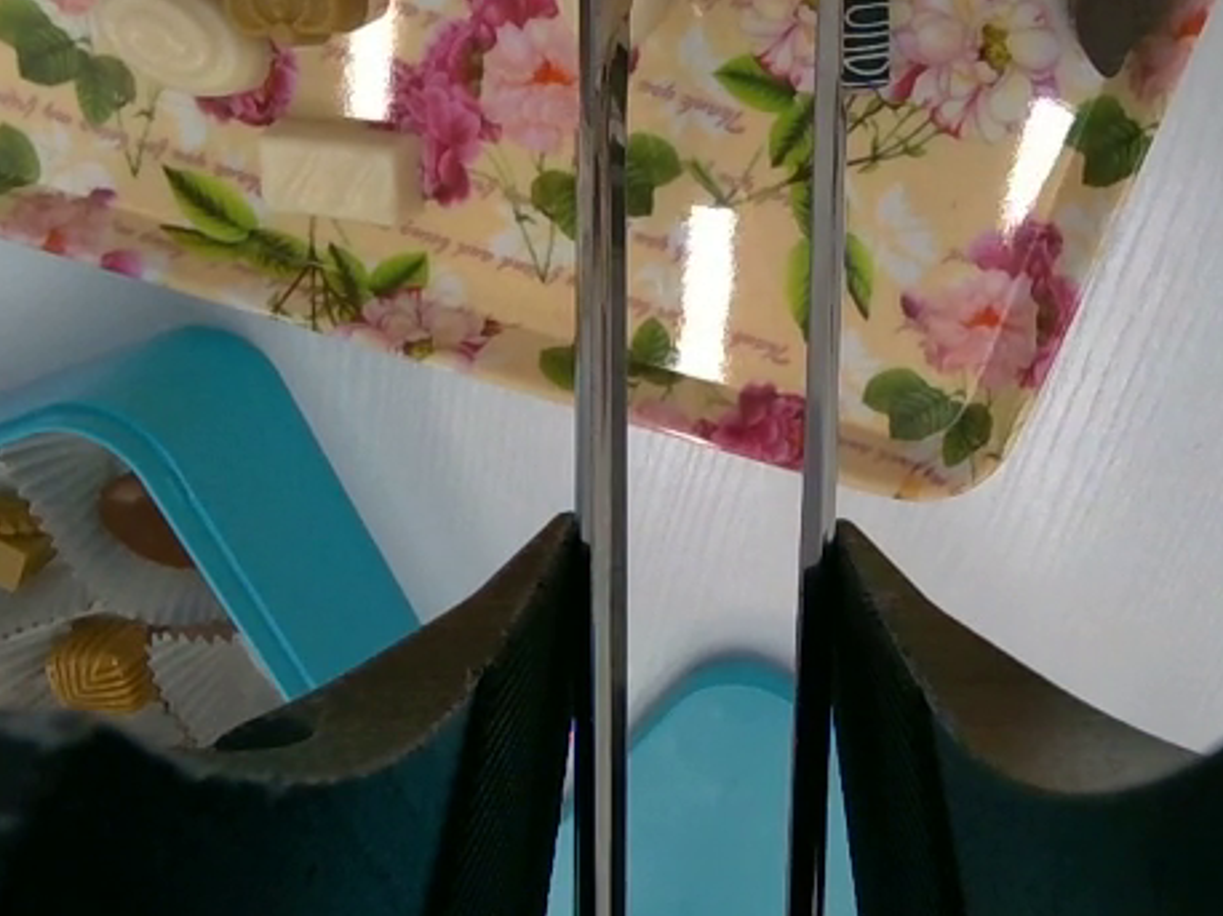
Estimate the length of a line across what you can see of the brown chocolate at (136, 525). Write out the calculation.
Actual size ≈ 2.6 cm
Opposite edges: (107, 484), (164, 564)
Size in pixels = √((164 - 107)² + (564 - 484)²) = 98 px
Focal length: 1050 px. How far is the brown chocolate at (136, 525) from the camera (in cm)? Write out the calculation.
Depth = focal length × actual size / size in pixels = 1050 × 2.6 / 98 = 27.9 cm
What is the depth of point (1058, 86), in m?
0.232
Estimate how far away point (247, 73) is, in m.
0.237
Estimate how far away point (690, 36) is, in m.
0.232
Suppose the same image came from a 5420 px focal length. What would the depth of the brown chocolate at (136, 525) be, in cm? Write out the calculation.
Depth = focal length × actual size / size in pixels = 5420 × 2.6 / 98 = 143.8 cm
